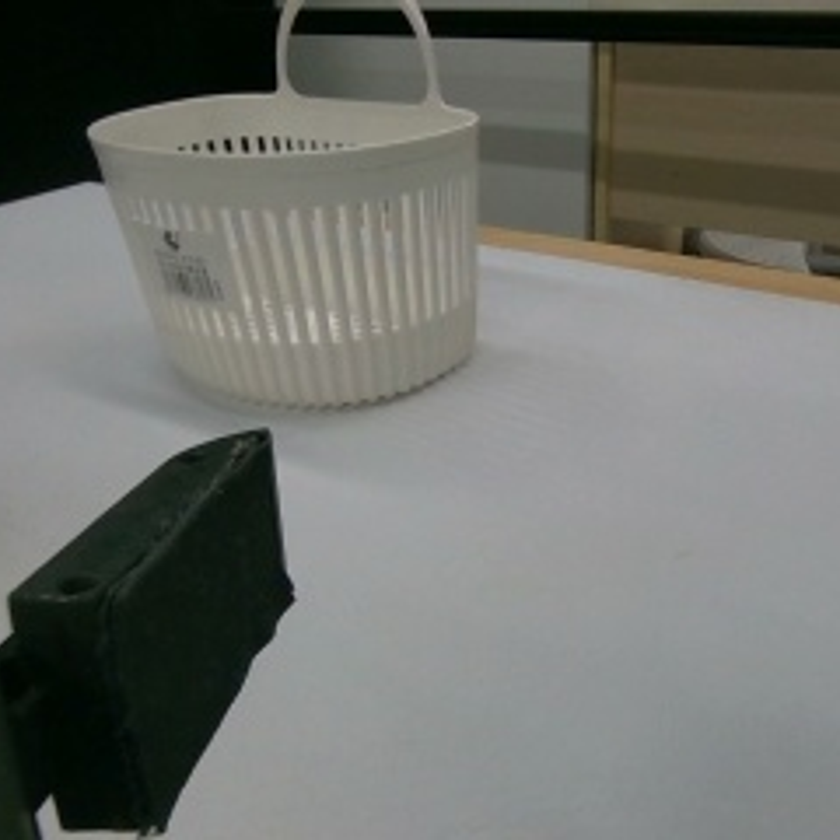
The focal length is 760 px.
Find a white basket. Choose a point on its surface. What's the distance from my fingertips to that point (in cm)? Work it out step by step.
Where the fingertips would meet: at (583, 464), depth: about 11.2 cm
White basket: at (295, 201), depth: about 25.5 cm
Forward = object depth - fingertip depth = 25.5 - 11.2 = 14.3 cm
Right of the fingertips: about -8.5 cm
Down from the fingertips: about -8.0 cm
Total distance = sqrt(forward^2 + right^2 + down^2) = sqrt(14.3^2 + (-8.5)^2 + (-8.0)^2) = 18.5 cm
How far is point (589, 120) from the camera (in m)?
1.445
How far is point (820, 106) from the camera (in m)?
1.272
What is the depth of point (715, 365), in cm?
33.2
